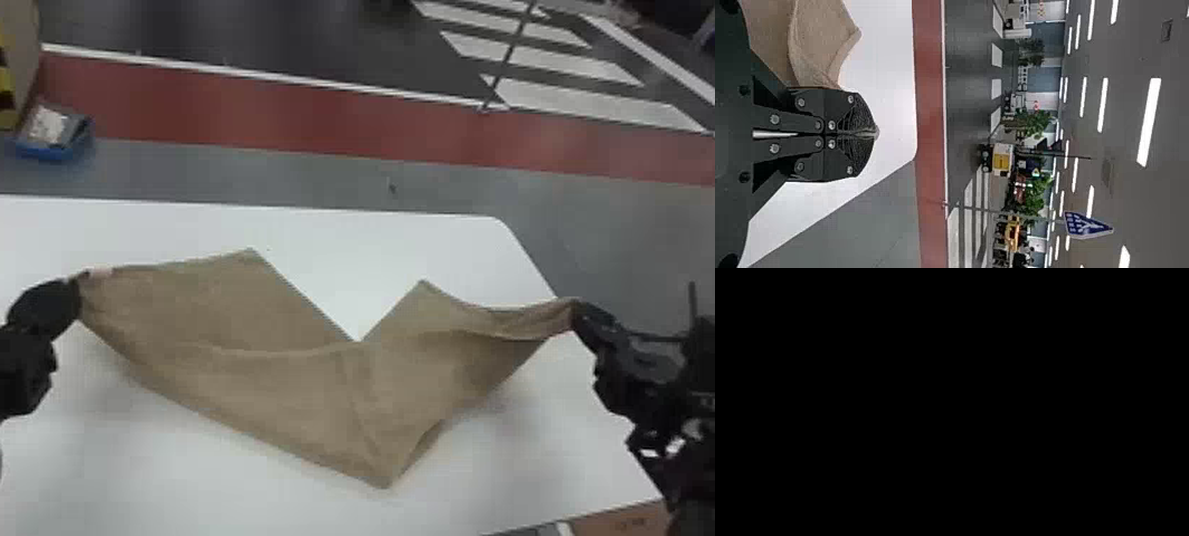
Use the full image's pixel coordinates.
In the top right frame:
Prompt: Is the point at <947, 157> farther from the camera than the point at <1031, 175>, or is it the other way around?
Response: The point at <1031, 175>

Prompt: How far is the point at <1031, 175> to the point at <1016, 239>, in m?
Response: ~6.16 m

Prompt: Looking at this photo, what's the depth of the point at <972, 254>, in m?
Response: ~5.30 m

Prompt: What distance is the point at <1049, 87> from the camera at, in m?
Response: ~14.78 m

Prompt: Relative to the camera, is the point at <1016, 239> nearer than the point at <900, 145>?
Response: No

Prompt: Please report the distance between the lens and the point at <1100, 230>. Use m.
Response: ~2.63 m

